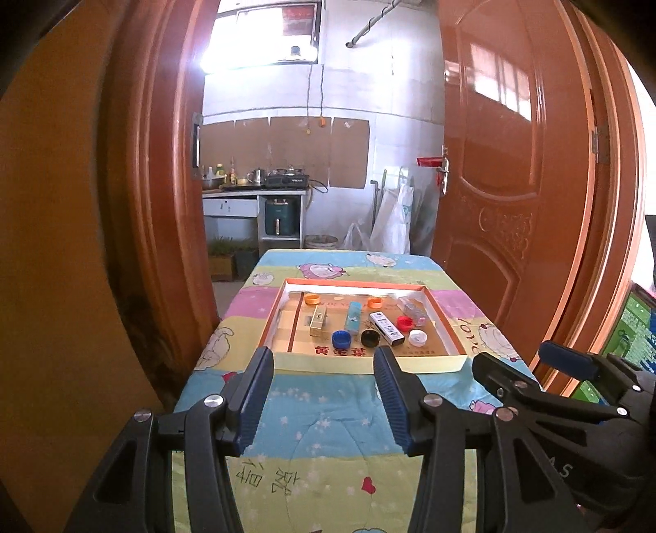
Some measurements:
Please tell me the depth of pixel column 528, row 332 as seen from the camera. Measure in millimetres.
I'd estimate 563 mm.
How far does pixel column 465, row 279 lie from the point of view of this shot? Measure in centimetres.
It's about 93.9 cm away.
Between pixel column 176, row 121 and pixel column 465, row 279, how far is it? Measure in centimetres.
Looks like 106.5 cm.
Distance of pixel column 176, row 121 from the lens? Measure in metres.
Pixel column 176, row 121 sits about 0.220 m away.
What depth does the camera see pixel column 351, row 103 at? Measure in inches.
Estimated at 71.3 in.
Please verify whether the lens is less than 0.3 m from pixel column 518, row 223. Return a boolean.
False
